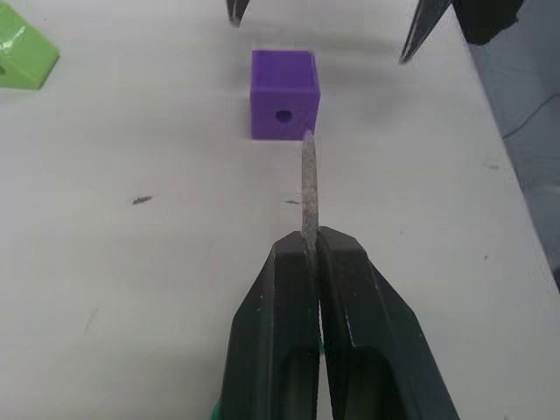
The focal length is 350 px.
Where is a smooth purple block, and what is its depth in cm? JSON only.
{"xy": [285, 105], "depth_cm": 14.4}
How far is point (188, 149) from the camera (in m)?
0.154
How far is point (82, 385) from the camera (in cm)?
10.1
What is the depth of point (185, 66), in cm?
18.6
